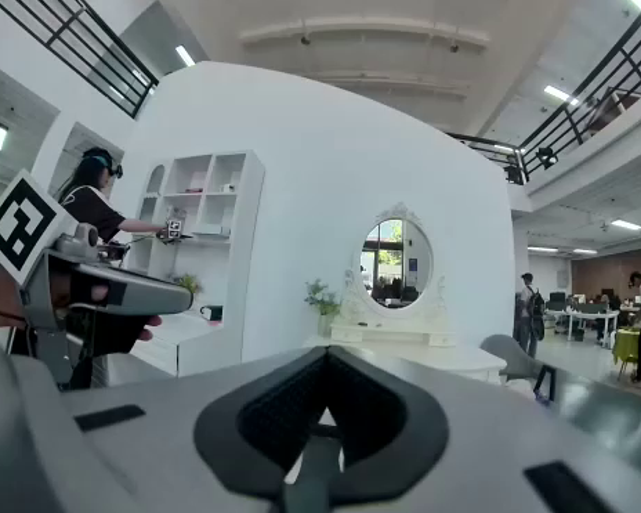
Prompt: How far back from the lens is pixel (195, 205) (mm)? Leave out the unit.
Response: 1329

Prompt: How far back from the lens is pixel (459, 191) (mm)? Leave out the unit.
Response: 1224

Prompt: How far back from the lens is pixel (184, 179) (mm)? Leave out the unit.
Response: 1404

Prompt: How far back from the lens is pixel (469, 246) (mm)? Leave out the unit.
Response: 1186

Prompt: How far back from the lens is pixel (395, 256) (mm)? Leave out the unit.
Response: 1259

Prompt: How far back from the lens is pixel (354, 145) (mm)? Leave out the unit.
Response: 1339

